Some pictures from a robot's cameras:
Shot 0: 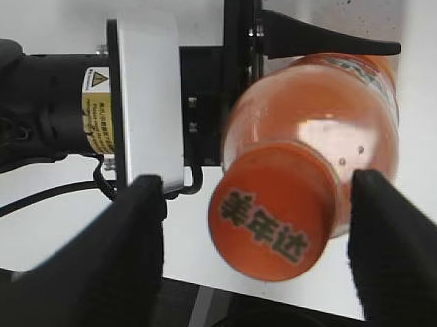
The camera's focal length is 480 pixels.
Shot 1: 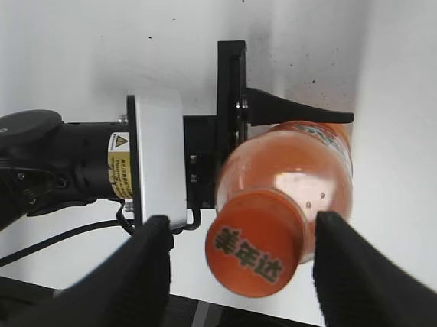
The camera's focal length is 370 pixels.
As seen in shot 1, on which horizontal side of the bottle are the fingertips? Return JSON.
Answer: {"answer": "left"}
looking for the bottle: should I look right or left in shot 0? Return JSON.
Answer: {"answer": "right"}
